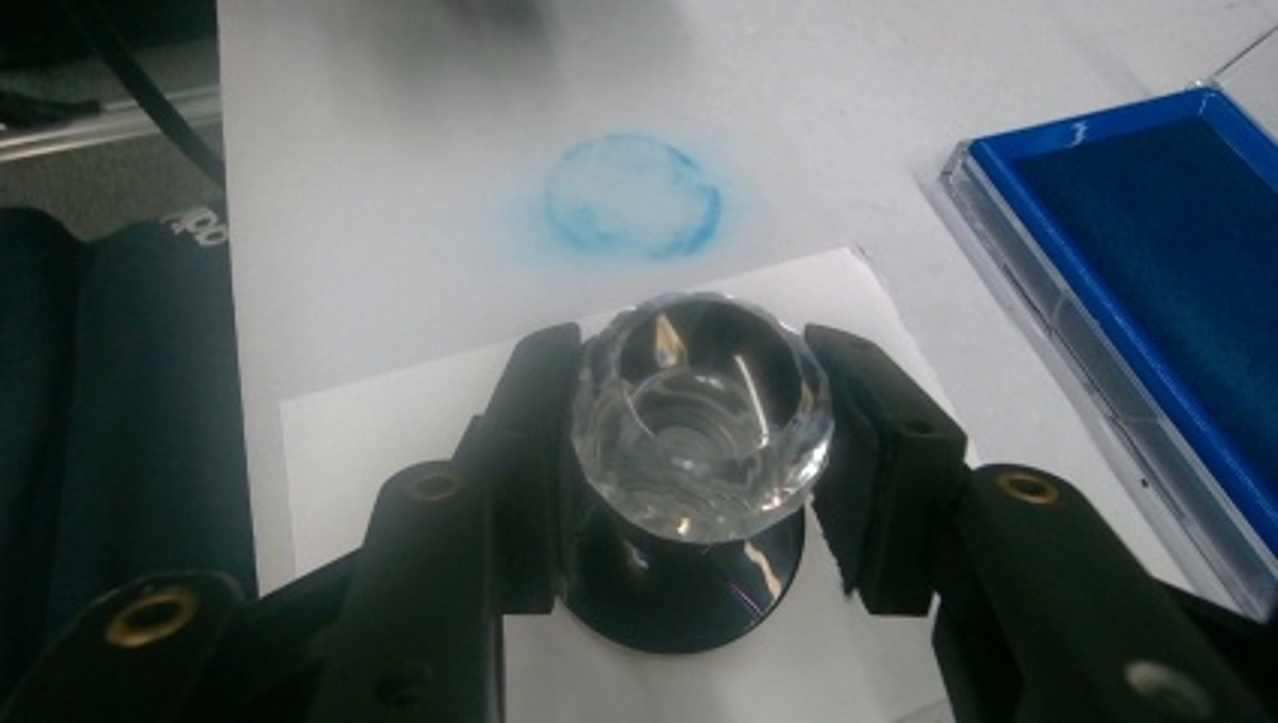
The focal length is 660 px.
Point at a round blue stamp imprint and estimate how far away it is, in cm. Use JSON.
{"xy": [631, 194], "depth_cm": 18.3}
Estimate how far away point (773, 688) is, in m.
0.127
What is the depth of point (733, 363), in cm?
9.1
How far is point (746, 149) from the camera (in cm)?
19.4
